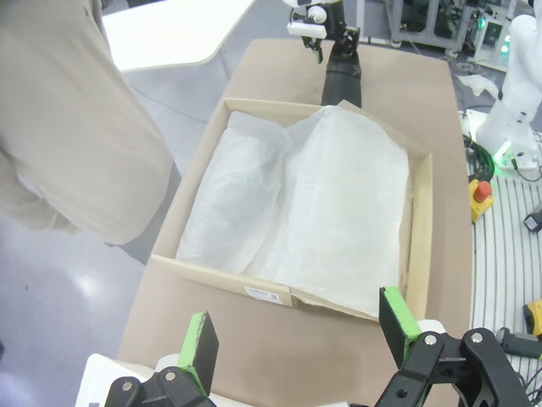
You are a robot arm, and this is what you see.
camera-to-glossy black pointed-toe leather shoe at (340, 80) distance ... 63.0cm.
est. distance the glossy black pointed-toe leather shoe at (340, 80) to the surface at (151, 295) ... 59.2cm.
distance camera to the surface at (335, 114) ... 51.2cm.
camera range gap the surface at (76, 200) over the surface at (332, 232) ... 7.9cm.
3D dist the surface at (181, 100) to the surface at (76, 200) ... 177.5cm.
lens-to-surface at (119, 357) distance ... 47.8cm.
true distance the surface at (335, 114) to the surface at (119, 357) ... 59.1cm.
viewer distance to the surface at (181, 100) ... 209.0cm.
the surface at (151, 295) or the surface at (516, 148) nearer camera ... The surface at (151, 295).
